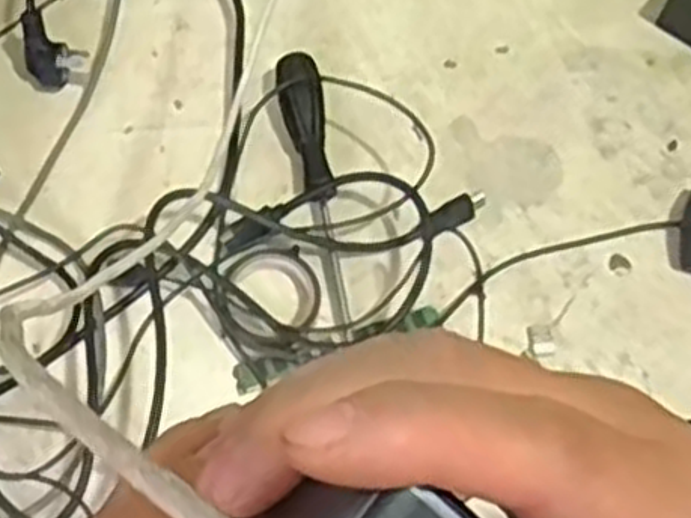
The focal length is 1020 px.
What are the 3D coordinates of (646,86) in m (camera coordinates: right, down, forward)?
(0.203, -0.118, 0.713)

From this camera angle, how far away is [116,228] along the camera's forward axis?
635 millimetres

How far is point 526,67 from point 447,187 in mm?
111

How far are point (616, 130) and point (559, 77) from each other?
0.053m

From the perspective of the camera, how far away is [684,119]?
27.80 inches

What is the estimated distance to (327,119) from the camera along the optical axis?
0.687 metres

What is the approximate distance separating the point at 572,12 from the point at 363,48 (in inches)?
5.90

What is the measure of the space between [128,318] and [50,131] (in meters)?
0.144

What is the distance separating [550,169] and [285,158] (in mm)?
175

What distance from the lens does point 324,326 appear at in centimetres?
63.2

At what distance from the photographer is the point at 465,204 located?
2.135 ft

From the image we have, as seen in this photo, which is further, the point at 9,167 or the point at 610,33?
the point at 610,33

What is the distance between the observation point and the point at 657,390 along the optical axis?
0.630 m

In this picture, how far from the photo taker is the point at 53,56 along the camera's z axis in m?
0.658

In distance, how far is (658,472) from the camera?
18.6 centimetres

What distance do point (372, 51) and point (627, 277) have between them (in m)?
0.226

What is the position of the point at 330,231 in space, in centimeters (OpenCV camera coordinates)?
(-1.0, -1.8, 64.7)

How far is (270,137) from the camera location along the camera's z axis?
2.223 ft

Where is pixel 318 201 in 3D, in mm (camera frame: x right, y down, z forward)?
(-18, -37, 652)

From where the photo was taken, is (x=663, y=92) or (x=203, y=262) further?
(x=663, y=92)
